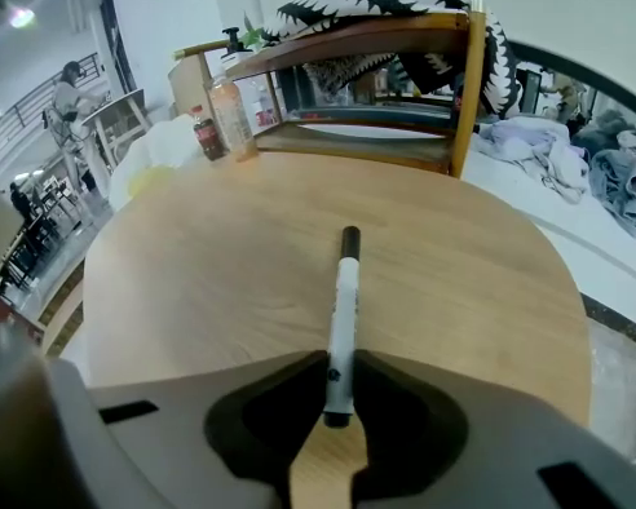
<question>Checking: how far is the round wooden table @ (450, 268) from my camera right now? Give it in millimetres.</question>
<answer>150 mm or so.</answer>
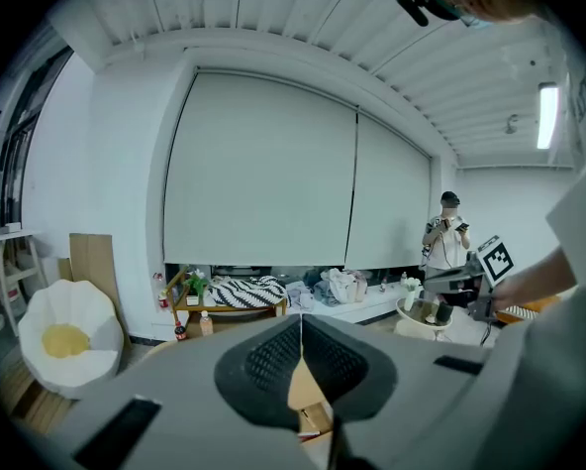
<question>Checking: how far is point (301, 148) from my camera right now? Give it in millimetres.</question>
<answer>1281 mm or so.</answer>
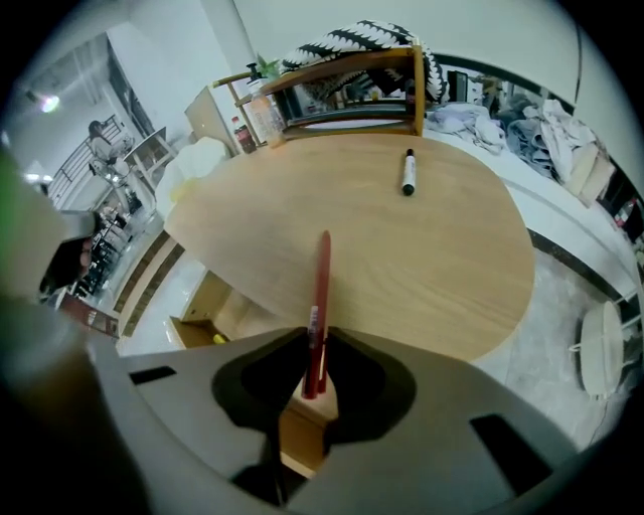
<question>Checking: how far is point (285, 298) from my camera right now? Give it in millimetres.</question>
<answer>145 mm or so.</answer>
